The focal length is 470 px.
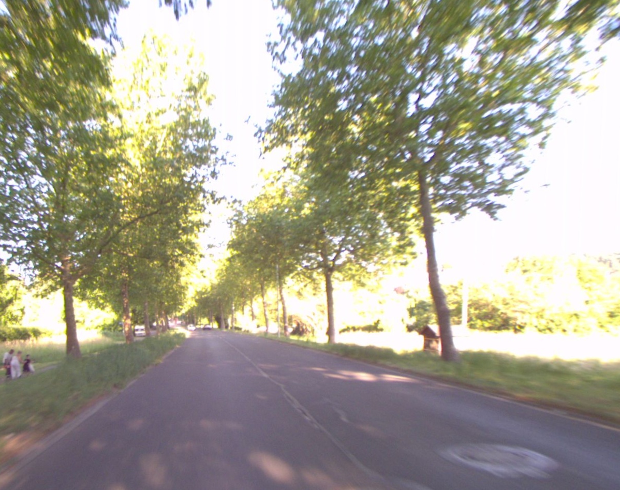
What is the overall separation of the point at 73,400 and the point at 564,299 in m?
53.3

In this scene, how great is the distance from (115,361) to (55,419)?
7.42 metres

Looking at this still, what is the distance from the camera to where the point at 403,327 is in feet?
211

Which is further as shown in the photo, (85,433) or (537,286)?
(537,286)

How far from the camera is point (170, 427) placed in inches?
273

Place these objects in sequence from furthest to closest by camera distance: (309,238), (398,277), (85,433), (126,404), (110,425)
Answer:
(398,277)
(309,238)
(126,404)
(110,425)
(85,433)

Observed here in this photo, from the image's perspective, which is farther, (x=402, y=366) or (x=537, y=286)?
(x=537, y=286)

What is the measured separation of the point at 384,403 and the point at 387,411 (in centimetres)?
69

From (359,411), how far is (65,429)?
4.98 m

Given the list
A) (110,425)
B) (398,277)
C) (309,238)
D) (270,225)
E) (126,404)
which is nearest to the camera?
(110,425)

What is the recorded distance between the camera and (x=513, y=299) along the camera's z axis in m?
56.4

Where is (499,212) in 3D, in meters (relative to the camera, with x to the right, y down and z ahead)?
(5.06, -0.76, 15.03)

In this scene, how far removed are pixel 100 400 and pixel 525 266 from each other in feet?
211

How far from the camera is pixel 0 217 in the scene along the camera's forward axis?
1370 cm

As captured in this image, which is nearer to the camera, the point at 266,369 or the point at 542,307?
the point at 266,369

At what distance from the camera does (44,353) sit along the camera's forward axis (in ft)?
110

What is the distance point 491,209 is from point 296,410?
9.15 m

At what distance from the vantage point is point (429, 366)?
1394 cm

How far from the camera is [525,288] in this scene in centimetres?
5410

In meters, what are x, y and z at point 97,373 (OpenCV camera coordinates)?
(-5.86, 3.46, 11.76)

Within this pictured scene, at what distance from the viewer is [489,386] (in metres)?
10.2

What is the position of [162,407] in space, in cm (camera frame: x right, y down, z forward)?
(-293, 317, 858)

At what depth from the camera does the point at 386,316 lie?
211 feet
